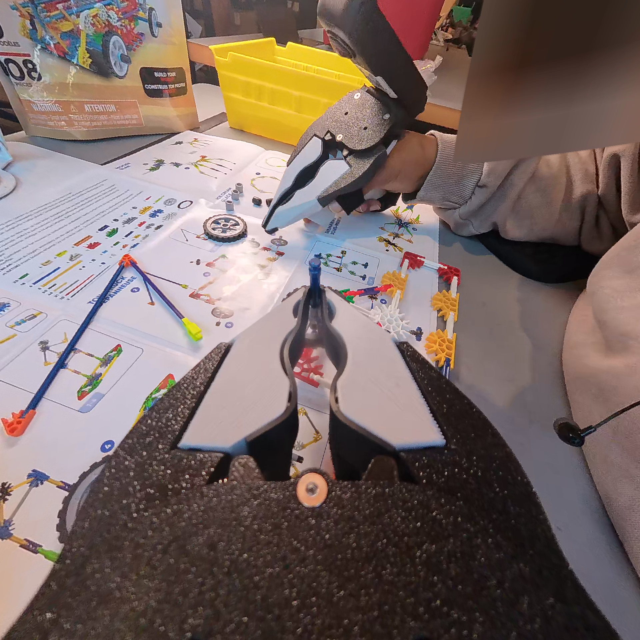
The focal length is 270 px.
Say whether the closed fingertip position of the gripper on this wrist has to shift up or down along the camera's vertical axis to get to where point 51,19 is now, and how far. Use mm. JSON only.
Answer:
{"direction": "up", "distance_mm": 333}

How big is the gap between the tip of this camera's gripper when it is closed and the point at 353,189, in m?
0.148

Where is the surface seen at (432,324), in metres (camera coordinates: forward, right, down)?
(0.250, 0.105, 0.004)

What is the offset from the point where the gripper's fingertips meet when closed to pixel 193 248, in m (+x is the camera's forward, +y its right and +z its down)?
(0.119, -0.128, -0.058)

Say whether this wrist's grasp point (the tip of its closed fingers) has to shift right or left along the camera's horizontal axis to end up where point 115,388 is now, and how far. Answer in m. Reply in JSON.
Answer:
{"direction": "left", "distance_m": 0.135}

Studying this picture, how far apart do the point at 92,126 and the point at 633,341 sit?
0.633m

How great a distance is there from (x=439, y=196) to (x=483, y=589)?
1.124 ft

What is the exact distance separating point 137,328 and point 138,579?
20.2cm

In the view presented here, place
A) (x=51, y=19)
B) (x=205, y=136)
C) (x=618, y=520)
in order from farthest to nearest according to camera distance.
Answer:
(x=205, y=136)
(x=51, y=19)
(x=618, y=520)

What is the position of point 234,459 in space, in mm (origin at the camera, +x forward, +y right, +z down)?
(63, -20, 32)

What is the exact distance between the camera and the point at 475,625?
0.038 m

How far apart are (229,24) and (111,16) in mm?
3115

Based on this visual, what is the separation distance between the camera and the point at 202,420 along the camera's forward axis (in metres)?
0.069

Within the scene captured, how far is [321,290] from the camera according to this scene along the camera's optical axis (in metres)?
0.138

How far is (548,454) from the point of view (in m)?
0.187

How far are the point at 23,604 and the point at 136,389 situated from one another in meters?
0.099

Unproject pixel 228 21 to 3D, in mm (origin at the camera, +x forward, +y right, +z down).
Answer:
(2380, -808, -2646)

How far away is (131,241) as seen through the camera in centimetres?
26.5

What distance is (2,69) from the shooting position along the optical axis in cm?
31.8

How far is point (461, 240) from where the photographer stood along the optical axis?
35.0cm

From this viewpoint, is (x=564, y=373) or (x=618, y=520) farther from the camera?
(x=564, y=373)

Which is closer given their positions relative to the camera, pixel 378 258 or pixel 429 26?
pixel 378 258

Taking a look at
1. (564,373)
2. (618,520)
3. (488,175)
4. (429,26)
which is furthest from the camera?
(429,26)

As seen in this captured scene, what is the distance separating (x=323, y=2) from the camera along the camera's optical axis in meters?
0.178

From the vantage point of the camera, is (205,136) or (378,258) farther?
(205,136)

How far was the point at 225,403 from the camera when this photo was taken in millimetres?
74

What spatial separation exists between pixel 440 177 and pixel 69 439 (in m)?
0.381
